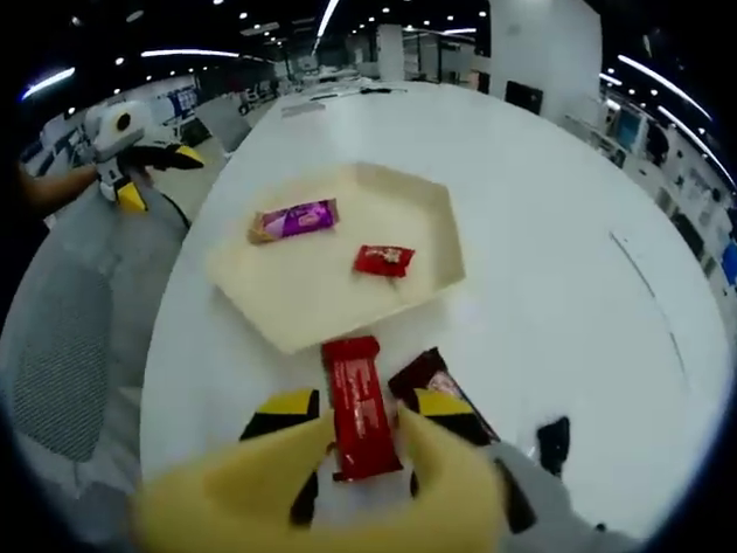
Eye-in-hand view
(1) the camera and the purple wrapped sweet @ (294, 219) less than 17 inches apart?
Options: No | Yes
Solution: Yes
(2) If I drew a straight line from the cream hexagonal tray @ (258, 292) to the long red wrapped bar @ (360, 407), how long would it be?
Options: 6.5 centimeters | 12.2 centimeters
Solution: 12.2 centimeters
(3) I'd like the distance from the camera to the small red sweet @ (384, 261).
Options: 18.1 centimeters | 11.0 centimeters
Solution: 18.1 centimeters
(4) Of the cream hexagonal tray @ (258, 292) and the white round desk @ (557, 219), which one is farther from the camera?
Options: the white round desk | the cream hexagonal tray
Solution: the white round desk
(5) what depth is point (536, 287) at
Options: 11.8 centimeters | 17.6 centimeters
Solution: 17.6 centimeters
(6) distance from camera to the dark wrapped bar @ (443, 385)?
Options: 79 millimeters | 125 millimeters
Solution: 125 millimeters
